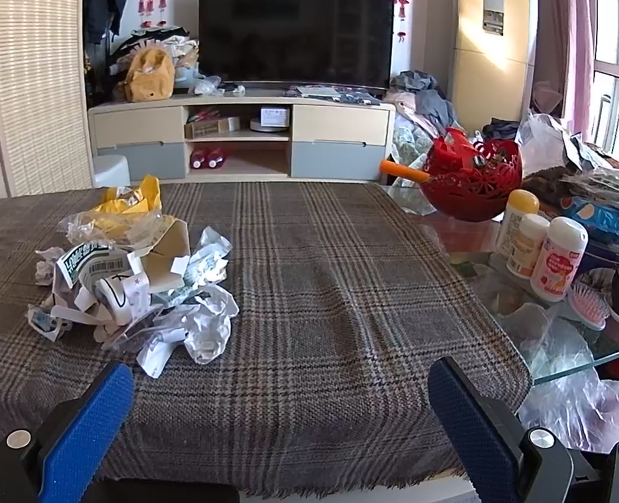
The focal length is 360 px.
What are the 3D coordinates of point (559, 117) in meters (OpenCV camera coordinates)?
(1.417, -0.750, 1.573)

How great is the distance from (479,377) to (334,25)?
1.974m

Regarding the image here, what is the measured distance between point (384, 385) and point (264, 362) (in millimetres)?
105

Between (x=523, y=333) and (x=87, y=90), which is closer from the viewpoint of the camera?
(x=523, y=333)

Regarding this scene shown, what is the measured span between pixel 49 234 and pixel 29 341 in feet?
0.889

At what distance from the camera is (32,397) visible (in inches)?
8.82

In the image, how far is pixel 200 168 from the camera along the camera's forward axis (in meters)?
1.734

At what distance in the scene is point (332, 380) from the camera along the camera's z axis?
288mm

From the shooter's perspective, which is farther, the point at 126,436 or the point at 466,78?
the point at 466,78

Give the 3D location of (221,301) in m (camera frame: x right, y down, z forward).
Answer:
(-0.081, 0.046, 0.325)

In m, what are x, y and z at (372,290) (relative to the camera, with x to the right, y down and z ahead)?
(0.072, 0.043, 0.408)

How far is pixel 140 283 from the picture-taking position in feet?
0.820

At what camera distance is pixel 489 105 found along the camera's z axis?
5.456 ft

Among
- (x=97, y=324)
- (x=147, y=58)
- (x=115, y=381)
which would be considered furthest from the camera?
(x=147, y=58)

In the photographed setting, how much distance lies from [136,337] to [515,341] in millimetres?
385

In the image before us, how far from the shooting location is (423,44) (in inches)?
75.33

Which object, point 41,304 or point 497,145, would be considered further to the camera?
point 497,145

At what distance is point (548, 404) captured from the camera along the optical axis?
0.349m

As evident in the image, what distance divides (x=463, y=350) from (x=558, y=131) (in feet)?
1.858

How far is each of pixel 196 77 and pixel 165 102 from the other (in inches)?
12.85

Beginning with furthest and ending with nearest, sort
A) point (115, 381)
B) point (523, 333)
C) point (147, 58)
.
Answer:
point (147, 58) > point (523, 333) > point (115, 381)

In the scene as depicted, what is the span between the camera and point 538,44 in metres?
1.476

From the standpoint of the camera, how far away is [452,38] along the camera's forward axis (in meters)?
1.757
